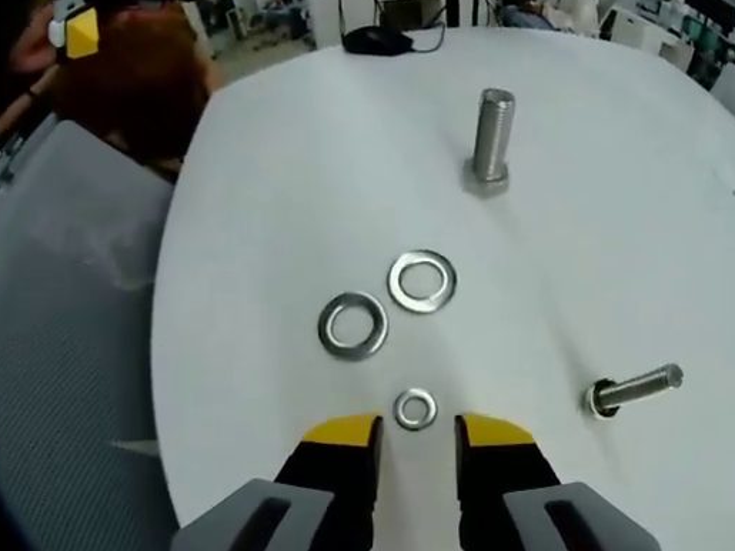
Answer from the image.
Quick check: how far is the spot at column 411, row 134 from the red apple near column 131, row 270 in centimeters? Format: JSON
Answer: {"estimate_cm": null}
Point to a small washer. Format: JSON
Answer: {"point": [416, 410]}
